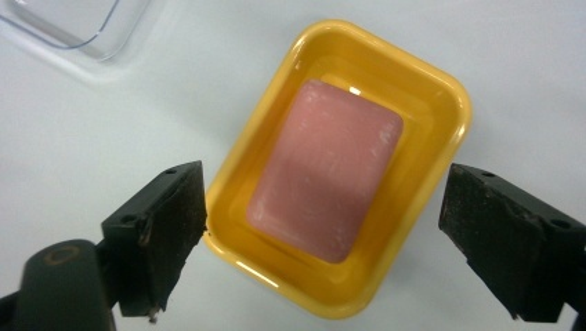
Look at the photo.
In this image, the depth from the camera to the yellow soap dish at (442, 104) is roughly 14.8 centimeters.
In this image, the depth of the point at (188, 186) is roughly 8.5 centimeters.
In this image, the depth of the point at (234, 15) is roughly 18.6 centimeters.
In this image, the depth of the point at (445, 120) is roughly 14.7 centimeters.
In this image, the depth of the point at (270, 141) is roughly 15.9 centimeters.
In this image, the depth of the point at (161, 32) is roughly 18.8 centimeters.
